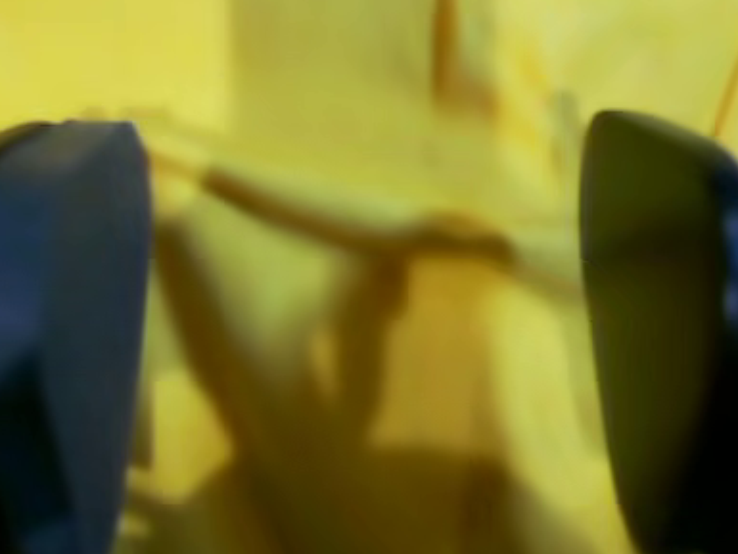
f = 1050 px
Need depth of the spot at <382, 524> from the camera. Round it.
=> 16cm
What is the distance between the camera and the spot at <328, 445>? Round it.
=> 16cm
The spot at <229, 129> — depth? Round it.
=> 15cm
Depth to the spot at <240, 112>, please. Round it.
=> 15cm
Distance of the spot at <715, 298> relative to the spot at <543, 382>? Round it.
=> 8cm
